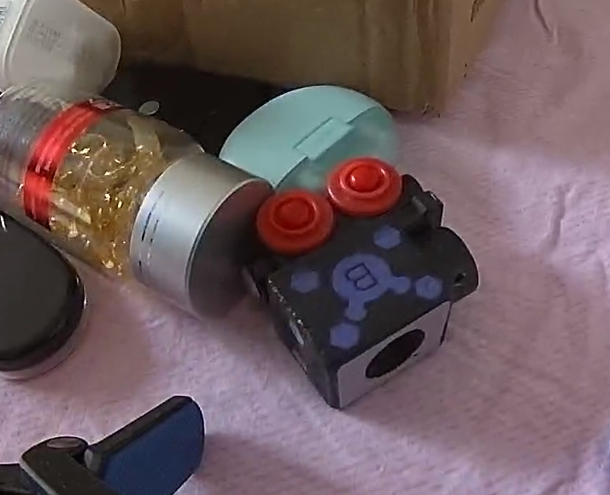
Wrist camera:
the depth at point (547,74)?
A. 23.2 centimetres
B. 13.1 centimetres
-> A
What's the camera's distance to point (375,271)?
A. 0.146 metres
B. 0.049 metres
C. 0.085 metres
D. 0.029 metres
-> A
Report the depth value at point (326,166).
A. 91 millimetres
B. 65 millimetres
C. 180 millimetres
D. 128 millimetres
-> C
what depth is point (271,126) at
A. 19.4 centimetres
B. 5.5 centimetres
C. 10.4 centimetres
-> A
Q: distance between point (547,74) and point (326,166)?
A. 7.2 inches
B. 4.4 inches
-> B
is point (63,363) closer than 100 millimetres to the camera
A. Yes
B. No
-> B
